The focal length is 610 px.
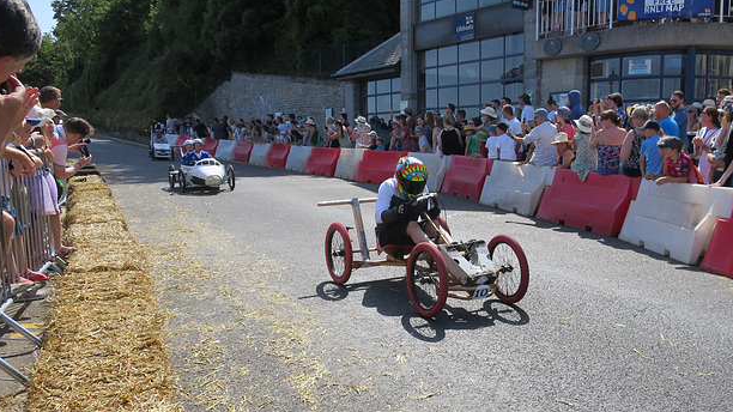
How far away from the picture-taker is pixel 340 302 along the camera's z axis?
572cm

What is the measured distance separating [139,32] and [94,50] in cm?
582

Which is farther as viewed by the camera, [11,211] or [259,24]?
[259,24]

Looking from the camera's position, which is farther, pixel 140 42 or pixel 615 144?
pixel 140 42

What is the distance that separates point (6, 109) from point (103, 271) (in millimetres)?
3186

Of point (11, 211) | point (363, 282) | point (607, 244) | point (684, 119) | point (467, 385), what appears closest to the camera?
point (467, 385)

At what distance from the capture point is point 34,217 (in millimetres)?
6013

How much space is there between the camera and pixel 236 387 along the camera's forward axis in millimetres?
3821

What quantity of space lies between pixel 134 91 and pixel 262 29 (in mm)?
21413

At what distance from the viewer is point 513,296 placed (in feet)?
17.9

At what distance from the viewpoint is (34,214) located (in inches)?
236

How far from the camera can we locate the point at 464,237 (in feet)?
28.4

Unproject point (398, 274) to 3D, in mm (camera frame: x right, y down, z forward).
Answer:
(353, 767, 6757)

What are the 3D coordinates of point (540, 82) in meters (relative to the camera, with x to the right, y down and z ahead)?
(5.64, -4.01, 19.65)

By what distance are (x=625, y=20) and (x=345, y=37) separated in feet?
60.8

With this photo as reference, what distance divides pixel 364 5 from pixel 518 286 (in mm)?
30422

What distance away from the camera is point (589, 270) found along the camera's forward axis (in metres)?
6.80

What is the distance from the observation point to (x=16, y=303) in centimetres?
568

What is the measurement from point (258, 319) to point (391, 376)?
5.19 ft

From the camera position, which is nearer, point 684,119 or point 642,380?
point 642,380

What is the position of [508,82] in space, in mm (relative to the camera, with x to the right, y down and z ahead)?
(4980, -4349, 21310)

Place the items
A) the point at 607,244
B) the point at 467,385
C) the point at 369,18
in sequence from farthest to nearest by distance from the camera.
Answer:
the point at 369,18 > the point at 607,244 > the point at 467,385

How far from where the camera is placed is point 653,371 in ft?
13.3
